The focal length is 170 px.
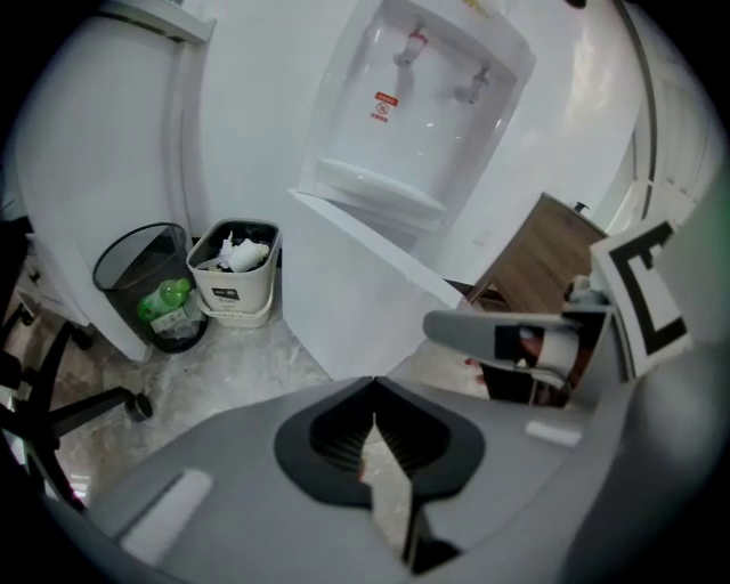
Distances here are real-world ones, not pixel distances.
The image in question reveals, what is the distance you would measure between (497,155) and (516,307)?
0.669 m

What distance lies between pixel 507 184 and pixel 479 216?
0.178m

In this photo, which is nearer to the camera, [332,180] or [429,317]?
[429,317]

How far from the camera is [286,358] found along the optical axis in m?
0.415

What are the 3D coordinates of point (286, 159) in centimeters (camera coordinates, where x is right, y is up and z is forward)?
(-21.0, 35.0, 35.8)

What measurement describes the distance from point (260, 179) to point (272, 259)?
24.6 centimetres

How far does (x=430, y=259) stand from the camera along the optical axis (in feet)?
2.438

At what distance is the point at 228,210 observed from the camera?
16.48 inches

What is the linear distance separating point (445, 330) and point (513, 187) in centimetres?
82.1

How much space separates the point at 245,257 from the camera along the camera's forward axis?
0.352m

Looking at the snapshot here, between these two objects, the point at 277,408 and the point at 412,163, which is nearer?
the point at 277,408

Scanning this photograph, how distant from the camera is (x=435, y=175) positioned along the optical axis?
0.844 feet

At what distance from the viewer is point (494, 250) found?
75.6 cm

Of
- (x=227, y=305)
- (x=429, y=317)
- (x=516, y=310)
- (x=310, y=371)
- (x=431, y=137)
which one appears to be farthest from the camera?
(x=516, y=310)

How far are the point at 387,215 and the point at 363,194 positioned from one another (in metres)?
0.056

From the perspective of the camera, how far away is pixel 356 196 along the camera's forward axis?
0.244 m

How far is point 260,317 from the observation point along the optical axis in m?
0.411

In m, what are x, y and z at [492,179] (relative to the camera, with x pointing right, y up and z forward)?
(0.468, 0.427, 0.495)

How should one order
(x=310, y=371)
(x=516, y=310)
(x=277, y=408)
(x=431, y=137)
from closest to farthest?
(x=277, y=408) → (x=431, y=137) → (x=310, y=371) → (x=516, y=310)

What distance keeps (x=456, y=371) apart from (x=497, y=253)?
2.139 feet

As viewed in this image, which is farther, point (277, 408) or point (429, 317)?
point (429, 317)

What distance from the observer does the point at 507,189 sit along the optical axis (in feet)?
1.722

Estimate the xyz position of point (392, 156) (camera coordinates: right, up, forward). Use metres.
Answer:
(0.041, 0.219, 0.233)
